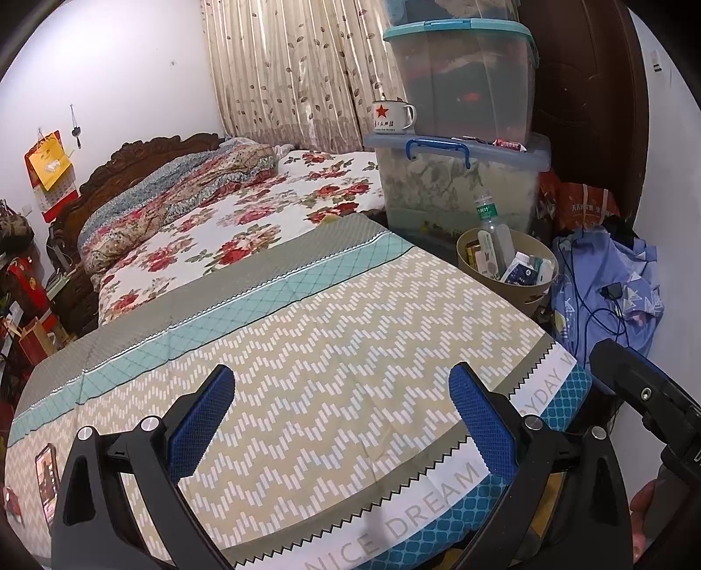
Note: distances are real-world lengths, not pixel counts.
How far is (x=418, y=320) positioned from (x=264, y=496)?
0.274 metres

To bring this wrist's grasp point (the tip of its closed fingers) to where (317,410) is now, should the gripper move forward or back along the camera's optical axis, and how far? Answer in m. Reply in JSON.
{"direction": "forward", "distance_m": 0.130}

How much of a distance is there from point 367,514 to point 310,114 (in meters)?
1.838

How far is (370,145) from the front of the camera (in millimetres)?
608

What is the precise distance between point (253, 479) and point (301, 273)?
34.7cm

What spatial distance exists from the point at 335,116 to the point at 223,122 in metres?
1.350

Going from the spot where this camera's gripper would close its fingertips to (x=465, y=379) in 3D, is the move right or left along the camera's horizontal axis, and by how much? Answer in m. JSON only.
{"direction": "right", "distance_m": 0.050}

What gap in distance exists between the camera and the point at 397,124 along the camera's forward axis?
1.828 ft

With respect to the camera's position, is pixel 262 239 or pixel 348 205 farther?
pixel 348 205

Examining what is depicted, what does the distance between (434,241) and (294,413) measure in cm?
58.6

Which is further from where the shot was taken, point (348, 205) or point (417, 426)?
point (348, 205)

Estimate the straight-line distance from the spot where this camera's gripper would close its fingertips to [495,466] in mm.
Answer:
86

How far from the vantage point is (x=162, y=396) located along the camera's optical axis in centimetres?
28.3

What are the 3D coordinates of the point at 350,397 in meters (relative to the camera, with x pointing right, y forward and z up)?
(0.007, 0.267, -0.108)

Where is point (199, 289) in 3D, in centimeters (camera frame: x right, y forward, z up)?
(-29.6, 49.5, 1.0)

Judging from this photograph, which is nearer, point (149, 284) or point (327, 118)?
point (149, 284)

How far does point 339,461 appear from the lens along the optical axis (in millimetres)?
214

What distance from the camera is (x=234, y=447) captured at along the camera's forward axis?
22.9 centimetres

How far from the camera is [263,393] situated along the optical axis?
0.924 ft

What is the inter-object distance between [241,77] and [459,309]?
2.253m

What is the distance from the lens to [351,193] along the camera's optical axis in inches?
37.48

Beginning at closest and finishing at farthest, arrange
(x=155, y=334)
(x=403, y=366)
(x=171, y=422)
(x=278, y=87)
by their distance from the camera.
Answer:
(x=171, y=422), (x=403, y=366), (x=155, y=334), (x=278, y=87)

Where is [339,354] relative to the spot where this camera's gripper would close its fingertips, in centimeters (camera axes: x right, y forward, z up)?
(-0.4, 18.5, -3.7)

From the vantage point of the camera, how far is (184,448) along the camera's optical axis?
6.4cm

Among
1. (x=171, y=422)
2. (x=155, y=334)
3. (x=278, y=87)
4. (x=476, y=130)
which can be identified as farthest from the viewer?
(x=278, y=87)

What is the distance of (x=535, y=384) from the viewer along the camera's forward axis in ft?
0.766

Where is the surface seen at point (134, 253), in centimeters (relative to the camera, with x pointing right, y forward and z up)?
(-101.5, 100.7, 20.1)
